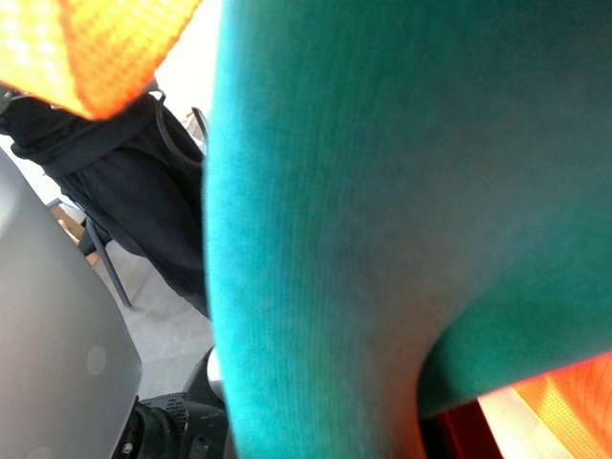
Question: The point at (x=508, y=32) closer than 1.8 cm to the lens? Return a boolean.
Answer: false

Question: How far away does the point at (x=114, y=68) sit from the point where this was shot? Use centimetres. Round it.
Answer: around 10 cm

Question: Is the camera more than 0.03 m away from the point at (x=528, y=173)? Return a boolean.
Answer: true

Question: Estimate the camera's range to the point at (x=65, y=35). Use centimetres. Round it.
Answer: around 9 cm

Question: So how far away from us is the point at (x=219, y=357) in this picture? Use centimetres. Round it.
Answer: around 5 cm

